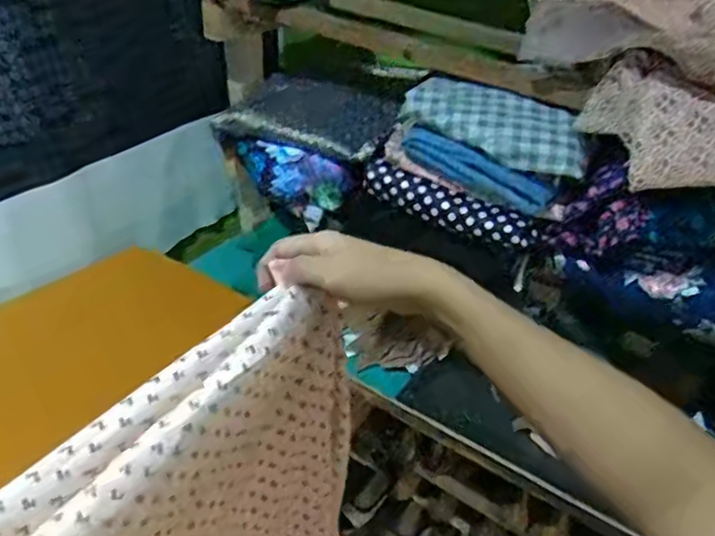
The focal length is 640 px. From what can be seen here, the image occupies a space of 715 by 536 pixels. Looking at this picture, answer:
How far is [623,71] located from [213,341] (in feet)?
1.72

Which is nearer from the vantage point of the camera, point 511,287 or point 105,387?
point 511,287

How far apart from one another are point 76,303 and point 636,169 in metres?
0.75

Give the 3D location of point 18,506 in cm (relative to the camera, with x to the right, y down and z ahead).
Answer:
(-17.1, 12.0, 32.1)

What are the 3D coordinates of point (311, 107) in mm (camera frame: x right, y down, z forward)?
(-71, -250, 990)

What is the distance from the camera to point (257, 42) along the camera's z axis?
1.11m

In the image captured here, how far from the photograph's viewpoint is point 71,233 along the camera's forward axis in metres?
0.99

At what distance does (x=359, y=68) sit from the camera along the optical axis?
3.527 feet

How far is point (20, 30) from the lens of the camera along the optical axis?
84.7cm

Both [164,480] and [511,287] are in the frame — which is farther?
[511,287]

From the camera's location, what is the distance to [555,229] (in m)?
0.77

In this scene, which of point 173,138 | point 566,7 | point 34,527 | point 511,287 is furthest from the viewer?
point 173,138

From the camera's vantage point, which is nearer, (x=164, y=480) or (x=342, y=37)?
(x=164, y=480)

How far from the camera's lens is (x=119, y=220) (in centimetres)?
114.2

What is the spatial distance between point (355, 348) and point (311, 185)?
299 mm

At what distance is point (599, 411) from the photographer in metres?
0.36

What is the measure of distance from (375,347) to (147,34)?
2.038 ft

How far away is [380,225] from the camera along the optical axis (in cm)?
90.2

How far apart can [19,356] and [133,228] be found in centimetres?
35.0

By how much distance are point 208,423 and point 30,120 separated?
704 mm

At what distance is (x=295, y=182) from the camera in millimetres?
942

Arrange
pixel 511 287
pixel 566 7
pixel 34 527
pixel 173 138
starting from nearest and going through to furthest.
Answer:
pixel 34 527
pixel 566 7
pixel 511 287
pixel 173 138

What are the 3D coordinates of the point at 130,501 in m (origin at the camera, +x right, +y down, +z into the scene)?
(-0.122, 0.125, 0.341)
